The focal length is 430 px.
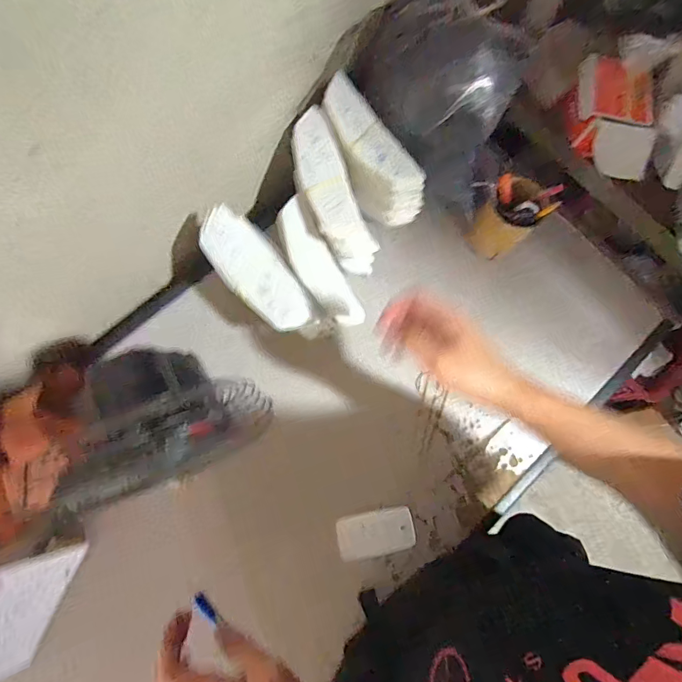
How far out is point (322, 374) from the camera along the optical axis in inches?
25.78

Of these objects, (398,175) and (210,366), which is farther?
(210,366)

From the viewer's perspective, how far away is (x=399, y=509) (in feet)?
1.942

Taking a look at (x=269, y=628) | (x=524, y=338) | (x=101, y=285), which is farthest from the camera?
(x=524, y=338)

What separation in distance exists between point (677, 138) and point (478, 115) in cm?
29.1

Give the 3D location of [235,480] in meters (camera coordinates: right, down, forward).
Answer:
(-0.146, 0.192, 0.591)

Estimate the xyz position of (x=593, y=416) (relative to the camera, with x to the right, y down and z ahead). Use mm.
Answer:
(218, 65, 370)

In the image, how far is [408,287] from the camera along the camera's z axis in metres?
0.705

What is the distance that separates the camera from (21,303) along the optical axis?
528 millimetres

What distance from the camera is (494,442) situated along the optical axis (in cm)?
61.3

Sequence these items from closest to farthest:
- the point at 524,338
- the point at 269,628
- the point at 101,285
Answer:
the point at 269,628
the point at 101,285
the point at 524,338

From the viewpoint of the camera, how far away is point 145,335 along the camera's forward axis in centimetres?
61.0

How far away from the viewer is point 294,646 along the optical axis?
53.7 cm

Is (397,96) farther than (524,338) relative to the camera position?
No

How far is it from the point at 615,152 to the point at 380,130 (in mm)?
334

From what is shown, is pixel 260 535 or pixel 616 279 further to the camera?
pixel 616 279

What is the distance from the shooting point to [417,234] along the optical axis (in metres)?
0.676

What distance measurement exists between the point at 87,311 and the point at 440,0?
2.035 feet

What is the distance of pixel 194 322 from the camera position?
2.082ft

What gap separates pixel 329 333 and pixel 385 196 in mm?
208

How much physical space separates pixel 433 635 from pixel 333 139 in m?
0.661

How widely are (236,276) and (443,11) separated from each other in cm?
41.6

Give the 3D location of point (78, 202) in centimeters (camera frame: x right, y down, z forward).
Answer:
(-28.4, -15.0, 46.4)
